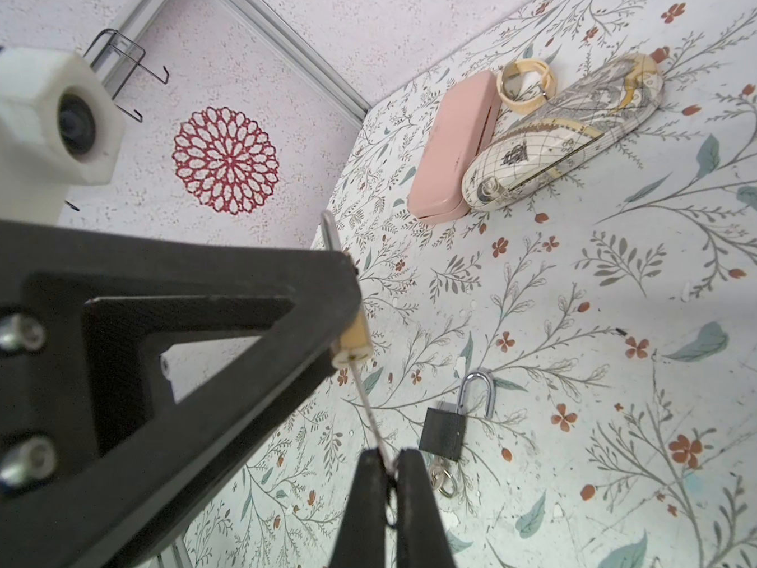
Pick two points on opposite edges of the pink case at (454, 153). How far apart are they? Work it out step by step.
Actual span: about 17.0 cm
Edge pixels: (431, 225), (482, 70)
Span in pixels = sqrt((482 - 431)^2 + (225 - 70)^2) = 163 px
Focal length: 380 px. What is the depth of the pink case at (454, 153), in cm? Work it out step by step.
Distance from the camera = focal length * actual span / span in pixels = 380 * 17.0 / 163 = 39.6 cm
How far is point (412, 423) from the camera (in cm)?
29.9
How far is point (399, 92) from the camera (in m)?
0.66
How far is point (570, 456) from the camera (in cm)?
20.7
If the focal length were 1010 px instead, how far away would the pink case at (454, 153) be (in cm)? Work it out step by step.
Distance from the camera = focal length * actual span / span in pixels = 1010 * 17.0 / 163 = 105.3 cm
